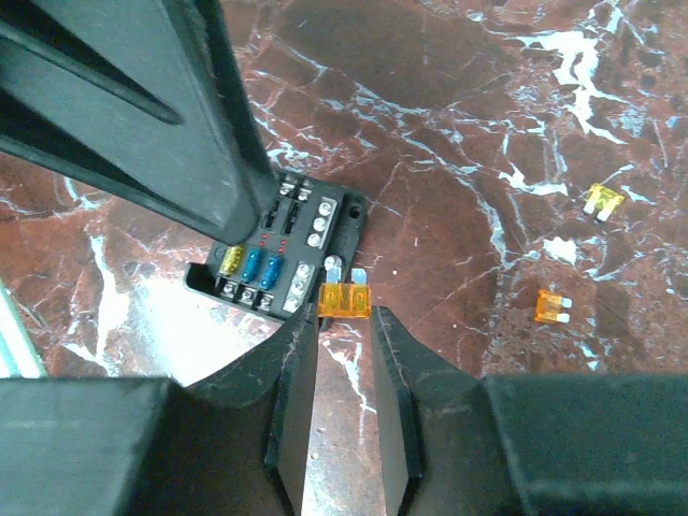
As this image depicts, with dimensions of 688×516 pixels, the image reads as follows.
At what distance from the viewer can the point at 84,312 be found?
282 millimetres

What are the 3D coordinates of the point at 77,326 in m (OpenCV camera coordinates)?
(-0.180, 0.043, 0.280)

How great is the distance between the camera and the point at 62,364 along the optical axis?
0.28 m

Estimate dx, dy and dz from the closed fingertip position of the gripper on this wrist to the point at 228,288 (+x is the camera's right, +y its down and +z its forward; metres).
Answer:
(-0.064, -0.002, 0.098)

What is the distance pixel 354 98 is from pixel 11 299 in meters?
0.27

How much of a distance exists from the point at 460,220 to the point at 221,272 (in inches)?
5.84

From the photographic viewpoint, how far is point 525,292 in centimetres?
25.4

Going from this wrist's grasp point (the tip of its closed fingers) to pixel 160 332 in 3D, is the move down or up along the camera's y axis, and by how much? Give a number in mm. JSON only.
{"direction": "down", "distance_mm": 28}

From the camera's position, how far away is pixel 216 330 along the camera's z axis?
0.887ft

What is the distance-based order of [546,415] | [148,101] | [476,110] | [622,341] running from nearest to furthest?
1. [546,415]
2. [148,101]
3. [622,341]
4. [476,110]

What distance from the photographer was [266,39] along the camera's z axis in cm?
29.7

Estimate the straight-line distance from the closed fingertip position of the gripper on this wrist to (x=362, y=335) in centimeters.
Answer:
11.6

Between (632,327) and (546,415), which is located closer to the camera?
(546,415)

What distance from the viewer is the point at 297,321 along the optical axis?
0.403ft

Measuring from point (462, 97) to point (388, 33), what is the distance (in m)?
0.07

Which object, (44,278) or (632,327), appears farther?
(44,278)

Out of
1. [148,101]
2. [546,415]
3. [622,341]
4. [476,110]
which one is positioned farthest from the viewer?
[476,110]

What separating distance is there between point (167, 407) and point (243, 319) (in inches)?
9.44

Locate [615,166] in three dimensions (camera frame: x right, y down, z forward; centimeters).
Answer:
(16.7, -5.9, 26.0)

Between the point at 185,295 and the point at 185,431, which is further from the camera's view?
the point at 185,295

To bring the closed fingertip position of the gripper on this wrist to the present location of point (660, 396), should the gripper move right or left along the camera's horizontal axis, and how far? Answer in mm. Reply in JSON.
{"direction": "right", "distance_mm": 30}

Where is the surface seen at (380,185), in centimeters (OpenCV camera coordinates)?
(2.1, -4.9, 27.3)

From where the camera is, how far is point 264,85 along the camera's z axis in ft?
0.96

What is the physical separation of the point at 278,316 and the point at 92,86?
0.17m

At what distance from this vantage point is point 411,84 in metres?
0.28

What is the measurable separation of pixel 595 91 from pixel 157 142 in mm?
280

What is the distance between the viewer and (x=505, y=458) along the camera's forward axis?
0.115ft
